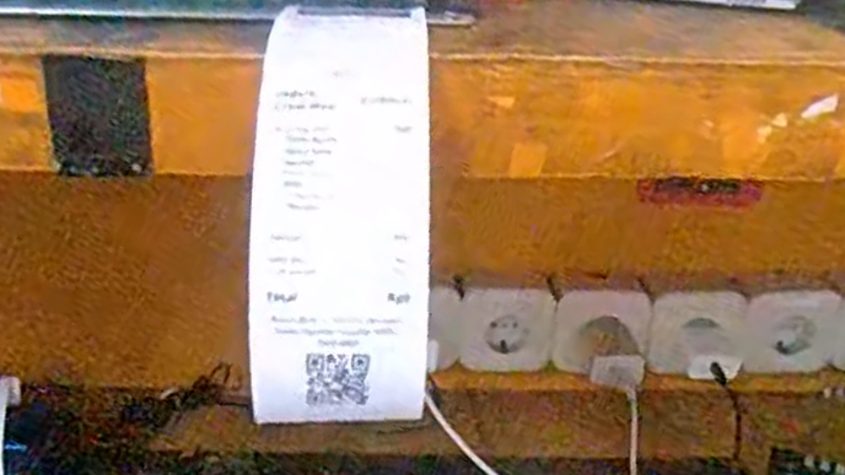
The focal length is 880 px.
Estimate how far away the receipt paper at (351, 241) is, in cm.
29.0
